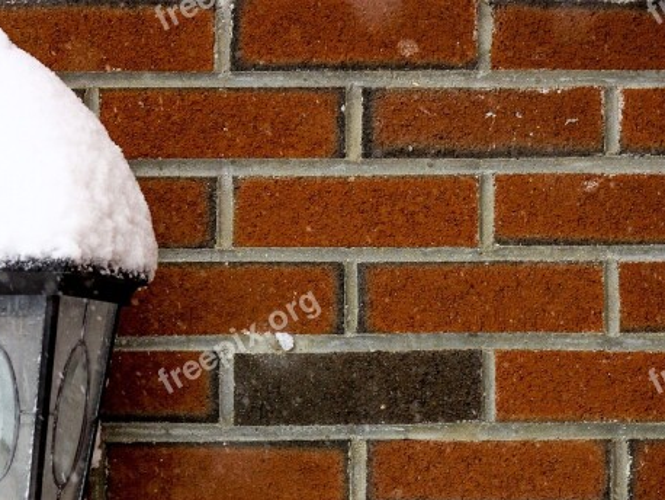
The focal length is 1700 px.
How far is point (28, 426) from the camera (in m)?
1.193
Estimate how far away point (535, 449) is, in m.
1.401
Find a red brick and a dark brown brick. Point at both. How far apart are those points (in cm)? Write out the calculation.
Red brick: pixel (482, 298), depth ≈ 140.6 cm
Dark brown brick: pixel (359, 388), depth ≈ 140.1 cm
Offset across the image ≈ 12.6 cm
Depth offset = 140.6 − 140.1 = 0.5 cm
Distance = √(offset across the image² + depth offset²) = √(12.6² + 0.5²) = 12.6 cm
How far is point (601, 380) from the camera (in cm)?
140.4
